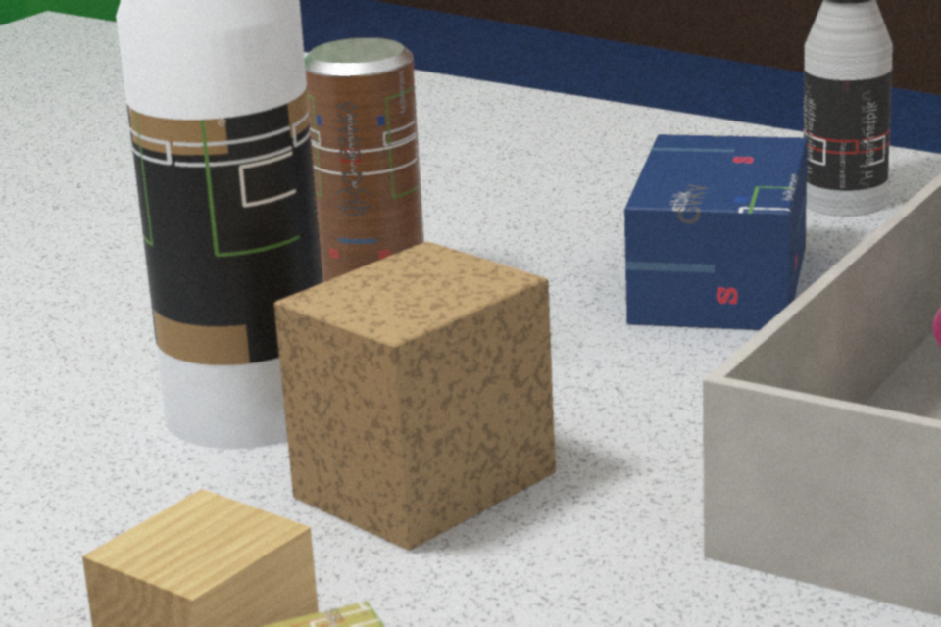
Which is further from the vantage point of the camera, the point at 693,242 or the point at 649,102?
the point at 649,102

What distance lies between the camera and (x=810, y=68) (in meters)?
1.10

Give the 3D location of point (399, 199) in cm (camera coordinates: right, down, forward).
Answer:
(-3.4, -5.5, 98.3)

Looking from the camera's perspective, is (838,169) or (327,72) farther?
(838,169)

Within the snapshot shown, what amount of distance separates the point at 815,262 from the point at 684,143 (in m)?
0.09

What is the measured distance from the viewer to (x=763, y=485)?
0.76 metres

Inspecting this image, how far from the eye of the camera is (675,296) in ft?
3.22

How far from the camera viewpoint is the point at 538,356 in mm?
828

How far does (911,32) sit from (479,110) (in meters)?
2.40

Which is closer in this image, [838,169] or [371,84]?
[371,84]

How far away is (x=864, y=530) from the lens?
2.434 feet

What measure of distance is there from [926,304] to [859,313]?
0.09 meters

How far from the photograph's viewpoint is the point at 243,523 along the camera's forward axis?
0.73 m

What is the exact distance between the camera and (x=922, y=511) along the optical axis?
72.6cm

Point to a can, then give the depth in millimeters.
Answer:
(364,152), 968 millimeters

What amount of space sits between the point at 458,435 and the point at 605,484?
2.98 inches

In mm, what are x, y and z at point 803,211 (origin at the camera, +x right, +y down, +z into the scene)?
(170, -52, 1045)

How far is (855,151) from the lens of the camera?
110.0cm
